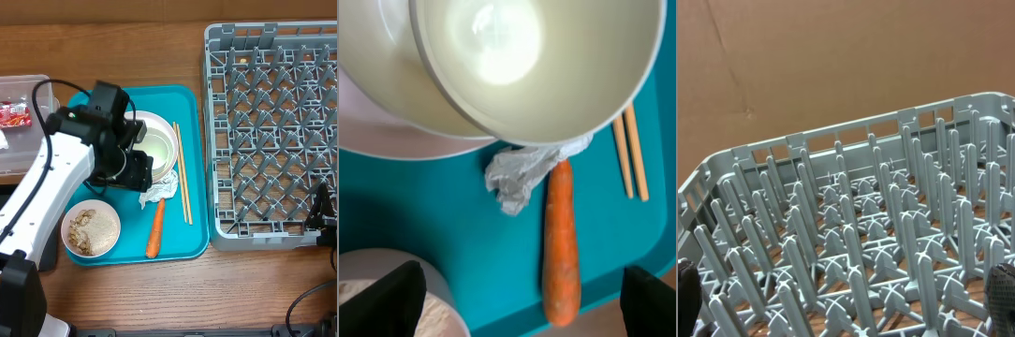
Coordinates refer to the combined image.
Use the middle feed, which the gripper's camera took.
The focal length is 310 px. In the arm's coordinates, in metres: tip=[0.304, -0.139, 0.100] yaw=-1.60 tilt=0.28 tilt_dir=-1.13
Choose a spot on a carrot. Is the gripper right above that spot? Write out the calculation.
Carrot: at (560, 244)
Spot straight below the gripper: (487, 187)
Offset right in the image ≈ 0.048 m
Offset up in the image ≈ -0.051 m
Image right, in the arm's axes = (cos(yaw), sin(yaw)) = (cos(-1.60), sin(-1.60)) = (-0.029, -1.000)
Image up, in the arm's axes = (-sin(yaw), cos(yaw)) = (1.000, -0.029)
Move = offset right · image right + offset up · image up = 0.048 · (-0.029, -1.000) + (-0.051) · (1.000, -0.029) = (-0.052, -0.047) m
Goal = tip + move = (0.304, -0.139) + (-0.052, -0.047) = (0.252, -0.186) m
Distance to move = √((-0.052)² + (-0.047)²) = 0.070 m
Lined up (within 0.02 m)? 0.070 ≥ 0.02, so no
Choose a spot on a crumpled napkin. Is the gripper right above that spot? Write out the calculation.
Crumpled napkin: at (519, 178)
Spot straight below the gripper: (487, 187)
Offset right in the image ≈ 0.015 m
Offset up in the image ≈ 0.009 m
Image right, in the arm's axes = (cos(yaw), sin(yaw)) = (cos(-1.60), sin(-1.60)) = (-0.029, -1.000)
Image up, in the arm's axes = (-sin(yaw), cos(yaw)) = (1.000, -0.029)
Move = offset right · image right + offset up · image up = 0.015 · (-0.029, -1.000) + 0.009 · (1.000, -0.029) = (0.009, -0.015) m
Goal = tip + move = (0.304, -0.139) + (0.009, -0.015) = (0.313, -0.154) m
Distance to move = √(0.009² + (-0.015)²) = 0.017 m
Lined up (within 0.02 m)? 0.017 < 0.02, so yes
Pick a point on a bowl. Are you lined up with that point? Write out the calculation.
Bowl: at (533, 56)
Spot straight below the gripper: (487, 187)
Offset right in the image ≈ 0.029 m
Offset up in the image ≈ 0.068 m
Image right, in the arm's axes = (cos(yaw), sin(yaw)) = (cos(-1.60), sin(-1.60)) = (-0.029, -1.000)
Image up, in the arm's axes = (-sin(yaw), cos(yaw)) = (1.000, -0.029)
Move = offset right · image right + offset up · image up = 0.029 · (-0.029, -1.000) + 0.068 · (1.000, -0.029) = (0.067, -0.031) m
Goal = tip + move = (0.304, -0.139) + (0.067, -0.031) = (0.371, -0.170) m
Distance to move = √(0.067² + (-0.031)²) = 0.074 m
Lined up (within 0.02 m)? 0.074 ≥ 0.02, so no
